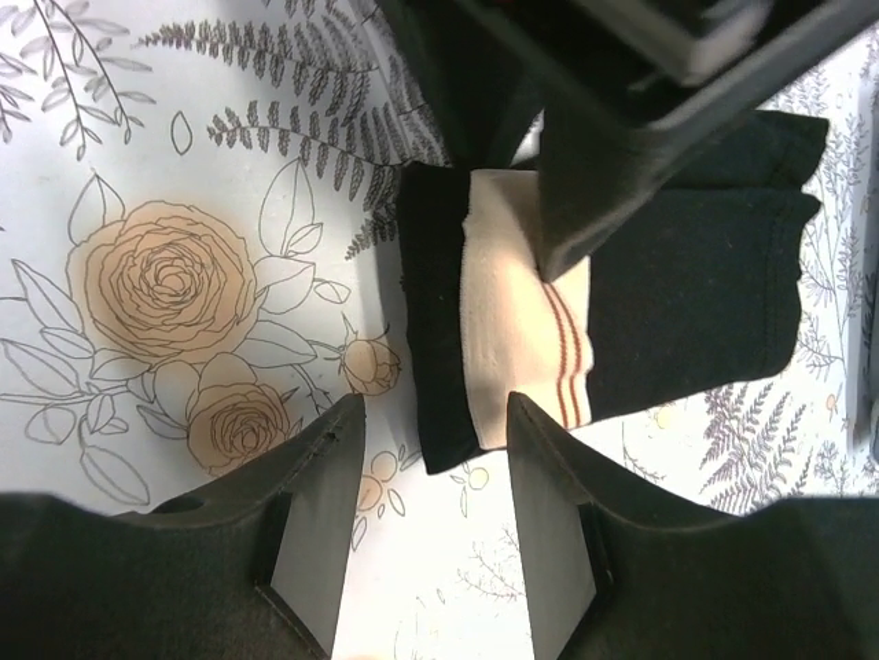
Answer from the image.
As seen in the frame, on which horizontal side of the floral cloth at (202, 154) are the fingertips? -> Right.
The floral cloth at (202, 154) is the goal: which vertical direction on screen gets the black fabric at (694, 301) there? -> Up.
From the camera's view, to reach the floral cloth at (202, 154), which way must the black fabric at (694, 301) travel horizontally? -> Left.
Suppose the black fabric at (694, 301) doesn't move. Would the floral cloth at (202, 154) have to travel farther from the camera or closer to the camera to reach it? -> Farther.
